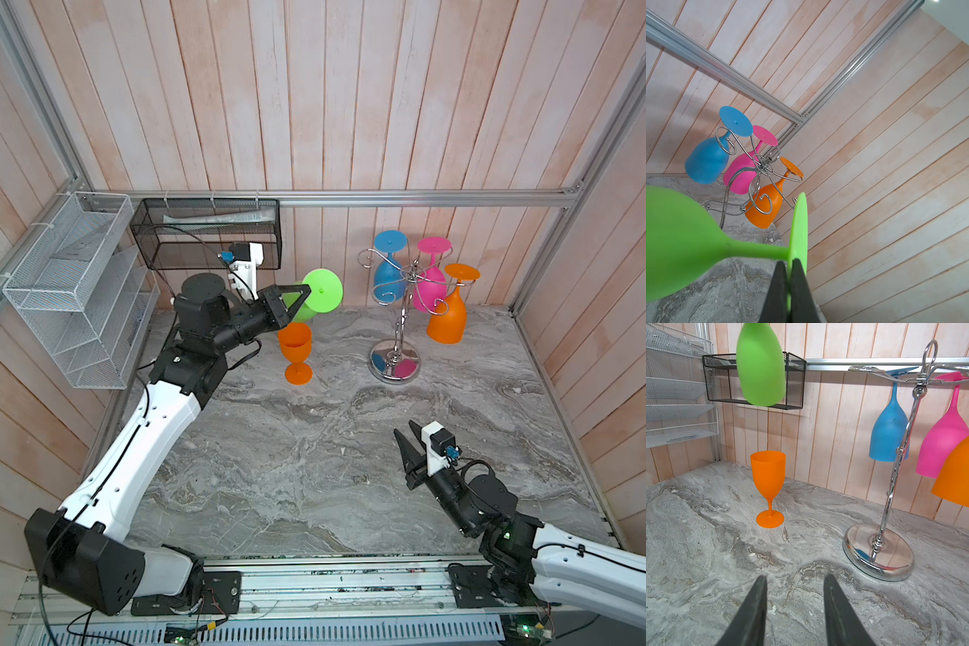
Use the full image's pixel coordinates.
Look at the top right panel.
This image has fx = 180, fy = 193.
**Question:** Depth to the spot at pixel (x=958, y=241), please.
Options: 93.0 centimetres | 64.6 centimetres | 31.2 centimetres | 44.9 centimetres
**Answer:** 64.6 centimetres

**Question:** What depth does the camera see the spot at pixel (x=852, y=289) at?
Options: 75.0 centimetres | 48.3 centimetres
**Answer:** 75.0 centimetres

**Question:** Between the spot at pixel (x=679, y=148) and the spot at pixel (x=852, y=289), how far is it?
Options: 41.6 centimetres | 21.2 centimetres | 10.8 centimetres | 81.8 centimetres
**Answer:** 81.8 centimetres

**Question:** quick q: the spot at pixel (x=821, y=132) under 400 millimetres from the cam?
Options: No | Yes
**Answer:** No

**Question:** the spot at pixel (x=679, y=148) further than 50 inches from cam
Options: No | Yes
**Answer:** No

